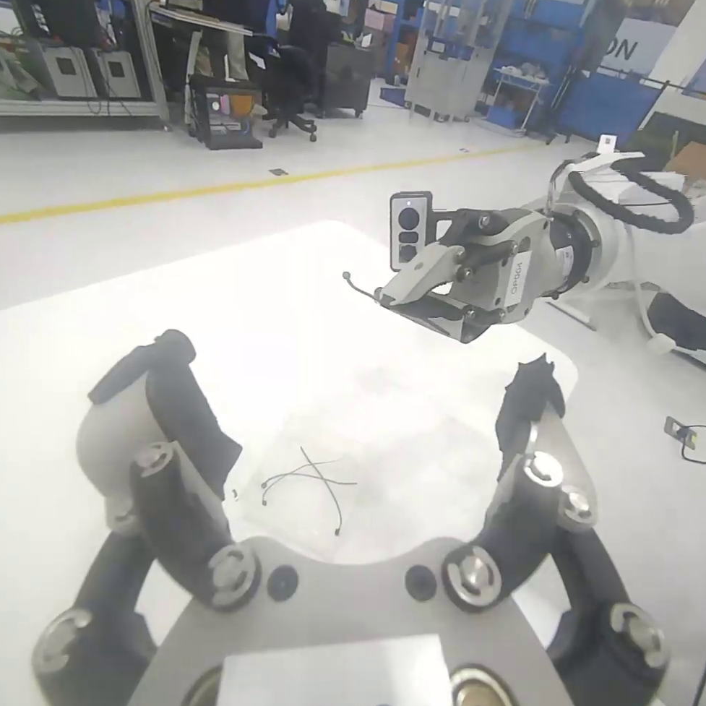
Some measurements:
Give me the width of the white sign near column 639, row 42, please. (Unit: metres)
I'd estimate 0.63 m.
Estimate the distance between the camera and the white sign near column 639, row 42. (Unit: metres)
Its depth is about 4.30 m.
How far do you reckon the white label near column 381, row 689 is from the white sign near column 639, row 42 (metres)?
Somewhere around 7.04 m.
